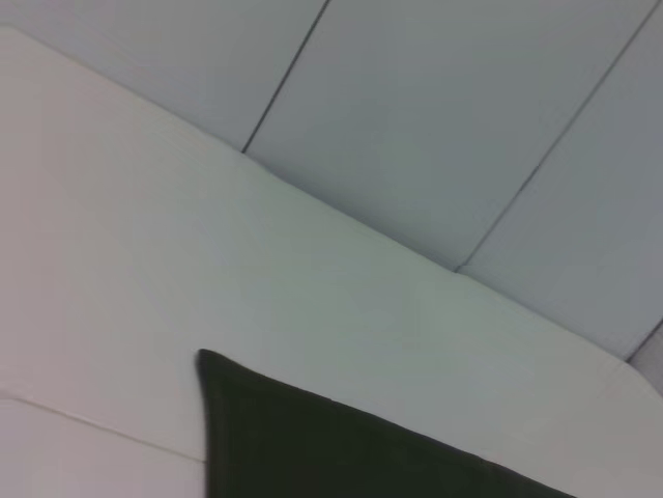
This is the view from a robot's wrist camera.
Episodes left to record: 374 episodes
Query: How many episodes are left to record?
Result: 374 episodes
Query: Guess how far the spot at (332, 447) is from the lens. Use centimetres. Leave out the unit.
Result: 39.6
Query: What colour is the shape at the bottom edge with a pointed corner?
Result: It is a very dark, nearly black green.
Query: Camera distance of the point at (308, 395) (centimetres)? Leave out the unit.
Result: 43.0
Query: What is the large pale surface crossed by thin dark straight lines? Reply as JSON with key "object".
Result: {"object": "panelled surface"}
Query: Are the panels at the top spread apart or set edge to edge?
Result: Set edge to edge
